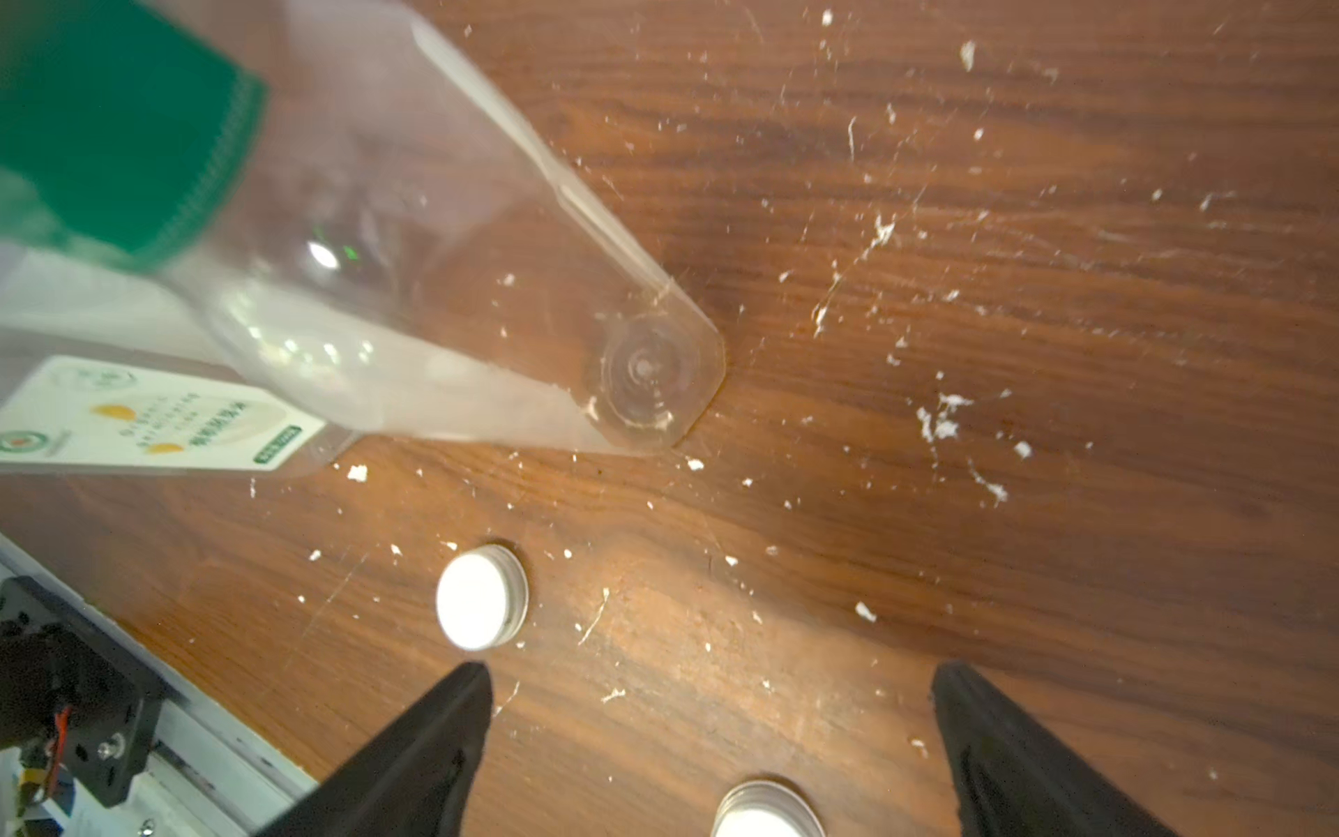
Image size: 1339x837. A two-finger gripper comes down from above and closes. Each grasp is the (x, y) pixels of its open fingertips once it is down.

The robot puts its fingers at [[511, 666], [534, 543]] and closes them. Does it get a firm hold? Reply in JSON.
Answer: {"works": false, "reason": "slips"}

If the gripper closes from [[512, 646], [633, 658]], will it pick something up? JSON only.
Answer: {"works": false, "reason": "finger_hits_object"}

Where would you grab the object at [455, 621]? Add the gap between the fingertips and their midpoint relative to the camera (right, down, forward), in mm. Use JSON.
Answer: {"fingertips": [[478, 522], [501, 673]], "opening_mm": 63, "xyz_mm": [-92, 74, 213]}

